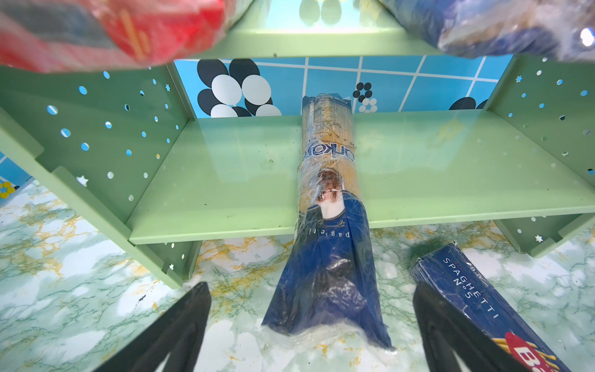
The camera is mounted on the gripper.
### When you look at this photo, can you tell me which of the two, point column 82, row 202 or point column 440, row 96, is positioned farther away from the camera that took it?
point column 440, row 96

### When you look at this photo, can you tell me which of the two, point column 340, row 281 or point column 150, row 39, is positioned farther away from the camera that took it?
point column 340, row 281

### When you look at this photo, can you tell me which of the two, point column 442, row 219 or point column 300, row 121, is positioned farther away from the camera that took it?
point column 300, row 121

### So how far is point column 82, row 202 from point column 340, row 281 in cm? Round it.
19

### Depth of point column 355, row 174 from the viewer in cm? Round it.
21

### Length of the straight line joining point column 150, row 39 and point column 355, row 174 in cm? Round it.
18

